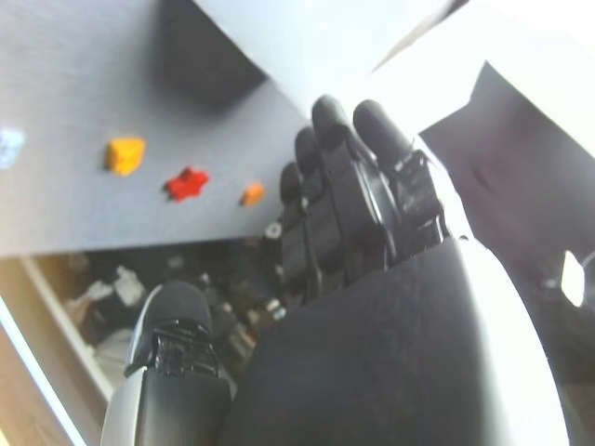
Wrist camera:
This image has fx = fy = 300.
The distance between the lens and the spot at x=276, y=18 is 19 cm.
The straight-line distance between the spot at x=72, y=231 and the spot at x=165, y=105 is 20 cm.
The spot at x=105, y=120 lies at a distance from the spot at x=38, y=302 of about 46 cm.
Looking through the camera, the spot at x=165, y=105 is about 32 cm away.
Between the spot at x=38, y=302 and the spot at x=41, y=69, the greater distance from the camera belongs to the spot at x=38, y=302.
